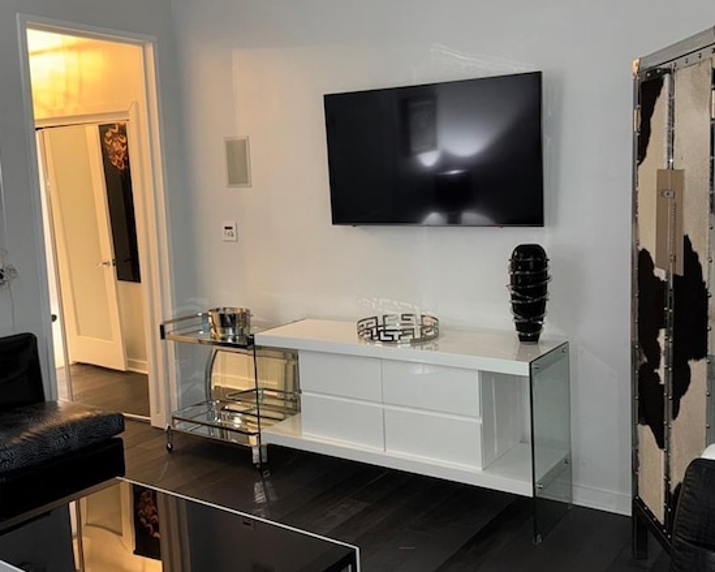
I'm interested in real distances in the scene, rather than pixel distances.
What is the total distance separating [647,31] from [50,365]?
3143 millimetres

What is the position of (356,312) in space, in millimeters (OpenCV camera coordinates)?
(-6, 135, 4038)

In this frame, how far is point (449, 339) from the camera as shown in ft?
11.4

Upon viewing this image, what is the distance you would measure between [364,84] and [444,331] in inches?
49.9

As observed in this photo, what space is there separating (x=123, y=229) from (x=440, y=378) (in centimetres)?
307

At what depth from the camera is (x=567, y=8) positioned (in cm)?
317

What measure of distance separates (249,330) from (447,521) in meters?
1.53

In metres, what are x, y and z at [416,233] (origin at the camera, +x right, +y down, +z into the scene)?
(0.28, -0.25, 3.74)

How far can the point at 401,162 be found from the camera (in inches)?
144

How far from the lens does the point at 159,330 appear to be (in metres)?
4.62

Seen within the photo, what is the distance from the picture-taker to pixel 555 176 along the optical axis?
3.29 meters

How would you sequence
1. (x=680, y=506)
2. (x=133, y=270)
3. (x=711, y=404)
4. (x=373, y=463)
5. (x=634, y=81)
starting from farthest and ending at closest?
(x=133, y=270) > (x=373, y=463) > (x=634, y=81) > (x=711, y=404) > (x=680, y=506)

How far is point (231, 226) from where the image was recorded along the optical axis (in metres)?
4.48

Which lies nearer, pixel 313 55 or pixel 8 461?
pixel 8 461

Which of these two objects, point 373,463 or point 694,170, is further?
point 373,463

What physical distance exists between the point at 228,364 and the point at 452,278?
5.37 ft

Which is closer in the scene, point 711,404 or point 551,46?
point 711,404

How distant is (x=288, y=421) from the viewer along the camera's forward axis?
3955 mm

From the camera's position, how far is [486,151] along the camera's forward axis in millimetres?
3373

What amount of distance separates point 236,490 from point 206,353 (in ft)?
3.97

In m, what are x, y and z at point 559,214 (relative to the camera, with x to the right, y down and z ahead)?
(0.86, -0.31, 3.30)

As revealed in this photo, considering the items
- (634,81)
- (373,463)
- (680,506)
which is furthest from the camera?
(373,463)

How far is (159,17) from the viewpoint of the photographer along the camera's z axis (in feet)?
14.6
